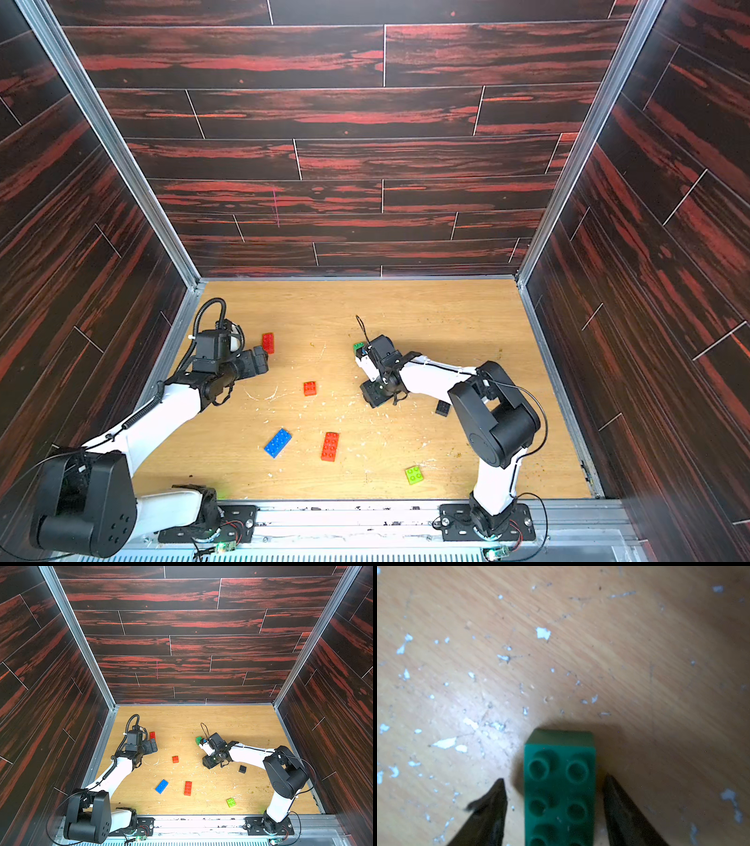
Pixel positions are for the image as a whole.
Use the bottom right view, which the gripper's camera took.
Q1. What lateral offset do the fingertips have to make up to be aligned with the teal brick at pixel column 559, row 790?
A1. Right 4 millimetres

Q2. What's the depth to the teal brick at pixel column 559, row 790?
A2. 80 millimetres

